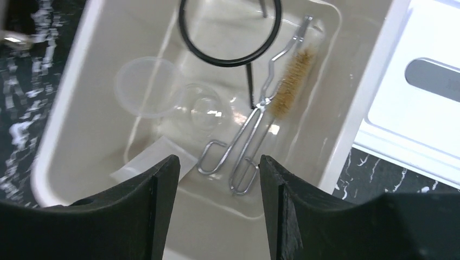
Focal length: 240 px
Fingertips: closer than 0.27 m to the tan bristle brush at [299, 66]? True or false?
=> true
